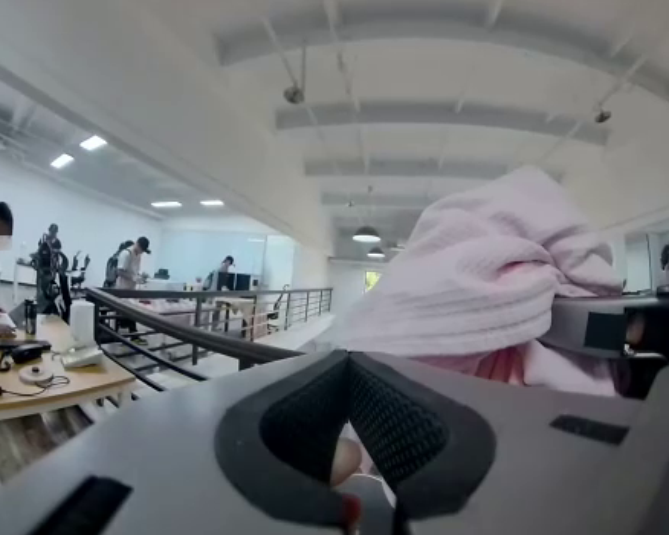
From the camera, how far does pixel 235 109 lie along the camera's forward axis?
239.5 centimetres

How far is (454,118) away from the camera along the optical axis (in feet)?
8.579

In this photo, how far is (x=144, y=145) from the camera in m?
1.424

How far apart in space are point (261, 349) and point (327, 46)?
2.621 m

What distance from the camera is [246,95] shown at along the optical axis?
2.409 m

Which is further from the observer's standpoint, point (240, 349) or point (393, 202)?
point (393, 202)

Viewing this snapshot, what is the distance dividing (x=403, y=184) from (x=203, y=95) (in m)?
4.260

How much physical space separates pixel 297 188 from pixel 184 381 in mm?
3786

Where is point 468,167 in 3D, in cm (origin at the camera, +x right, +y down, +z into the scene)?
(268.0, -195.8, 389.8)

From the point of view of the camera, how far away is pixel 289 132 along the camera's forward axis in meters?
3.461

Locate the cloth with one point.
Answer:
[495,277]

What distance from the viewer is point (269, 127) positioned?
3118 millimetres

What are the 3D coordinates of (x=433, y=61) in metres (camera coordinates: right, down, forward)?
(1.115, -2.313, 1.867)

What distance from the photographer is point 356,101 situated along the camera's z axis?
2767mm

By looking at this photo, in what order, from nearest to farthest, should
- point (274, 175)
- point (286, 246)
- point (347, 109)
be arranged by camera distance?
1. point (347, 109)
2. point (274, 175)
3. point (286, 246)

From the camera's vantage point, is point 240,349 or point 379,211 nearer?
point 240,349

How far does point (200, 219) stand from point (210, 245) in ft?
2.526

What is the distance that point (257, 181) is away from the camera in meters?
3.165
